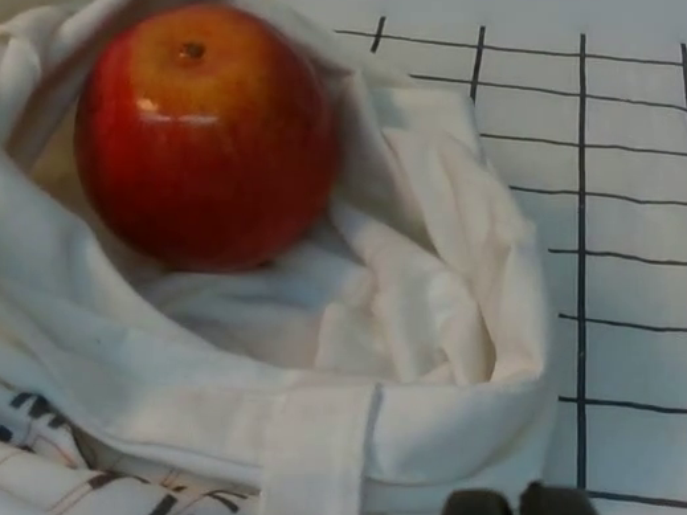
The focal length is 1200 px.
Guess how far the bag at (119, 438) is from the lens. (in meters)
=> approximately 0.283 meters
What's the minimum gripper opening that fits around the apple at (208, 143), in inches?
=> approximately 3.3 inches
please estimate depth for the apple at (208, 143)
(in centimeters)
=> approximately 36.1 centimeters
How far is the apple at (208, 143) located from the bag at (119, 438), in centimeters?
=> approximately 11.0 centimeters
